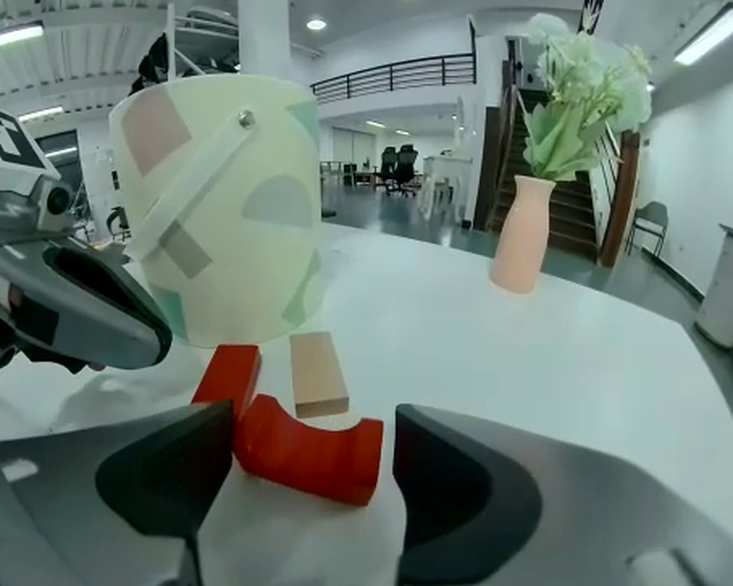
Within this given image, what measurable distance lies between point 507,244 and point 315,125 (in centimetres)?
24.3

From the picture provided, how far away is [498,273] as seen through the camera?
0.970 ft

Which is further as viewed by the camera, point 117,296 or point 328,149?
point 328,149

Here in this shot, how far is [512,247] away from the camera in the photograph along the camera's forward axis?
27.2 cm

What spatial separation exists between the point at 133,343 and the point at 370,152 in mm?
5905

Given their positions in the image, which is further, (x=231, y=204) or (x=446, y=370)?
(x=446, y=370)

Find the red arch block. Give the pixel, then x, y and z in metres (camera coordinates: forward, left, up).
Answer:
[307,454], at (0.085, 0.021, -0.065)

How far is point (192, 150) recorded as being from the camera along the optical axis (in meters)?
0.099

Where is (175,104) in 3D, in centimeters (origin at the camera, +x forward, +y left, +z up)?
(8.4, 9.7, 10.4)

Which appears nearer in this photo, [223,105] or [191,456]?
[191,456]

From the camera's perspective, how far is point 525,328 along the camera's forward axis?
221 mm

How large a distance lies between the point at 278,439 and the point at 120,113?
20.2cm

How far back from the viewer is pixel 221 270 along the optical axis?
0.451ft

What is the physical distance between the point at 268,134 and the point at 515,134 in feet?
13.694

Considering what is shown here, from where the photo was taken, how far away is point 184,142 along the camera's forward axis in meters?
0.095

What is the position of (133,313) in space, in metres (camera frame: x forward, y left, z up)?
(0.085, 0.112, -0.011)

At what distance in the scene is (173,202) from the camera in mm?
106

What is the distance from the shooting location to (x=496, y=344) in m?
0.199
